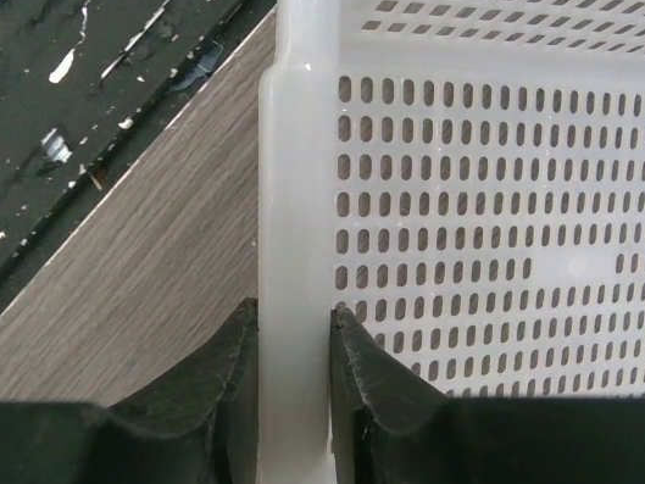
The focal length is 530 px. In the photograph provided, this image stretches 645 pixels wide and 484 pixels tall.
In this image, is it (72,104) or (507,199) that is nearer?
(72,104)

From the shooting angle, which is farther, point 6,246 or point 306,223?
point 6,246

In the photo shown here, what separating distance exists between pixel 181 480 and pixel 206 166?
175 millimetres

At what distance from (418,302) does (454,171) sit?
2.45 inches

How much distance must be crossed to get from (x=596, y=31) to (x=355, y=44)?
10.4cm

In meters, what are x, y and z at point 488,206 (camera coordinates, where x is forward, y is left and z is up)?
(0.246, -0.076, 0.016)

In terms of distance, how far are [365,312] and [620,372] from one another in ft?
0.52

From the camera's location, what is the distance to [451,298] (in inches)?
9.78

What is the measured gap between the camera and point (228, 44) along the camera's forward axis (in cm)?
20.9

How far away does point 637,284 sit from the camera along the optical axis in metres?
0.28

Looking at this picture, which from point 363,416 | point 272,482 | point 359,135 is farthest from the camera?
point 359,135

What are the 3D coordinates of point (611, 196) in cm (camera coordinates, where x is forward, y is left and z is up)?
(27.0, -14.6, 2.3)

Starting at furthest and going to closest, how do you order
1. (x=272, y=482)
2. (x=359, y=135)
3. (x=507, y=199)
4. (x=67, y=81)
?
(x=507, y=199), (x=359, y=135), (x=67, y=81), (x=272, y=482)

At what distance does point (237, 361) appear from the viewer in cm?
9.9

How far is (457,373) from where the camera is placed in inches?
10.07

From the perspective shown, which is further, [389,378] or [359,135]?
[359,135]

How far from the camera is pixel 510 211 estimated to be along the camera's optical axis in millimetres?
250

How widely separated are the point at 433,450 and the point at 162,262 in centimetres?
19.0

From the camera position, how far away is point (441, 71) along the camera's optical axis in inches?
8.99

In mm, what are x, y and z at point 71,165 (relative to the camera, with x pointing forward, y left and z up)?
(198, 96, 29)

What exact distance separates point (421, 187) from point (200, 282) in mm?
104

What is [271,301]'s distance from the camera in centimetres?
11.9

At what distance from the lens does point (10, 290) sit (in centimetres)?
20.0
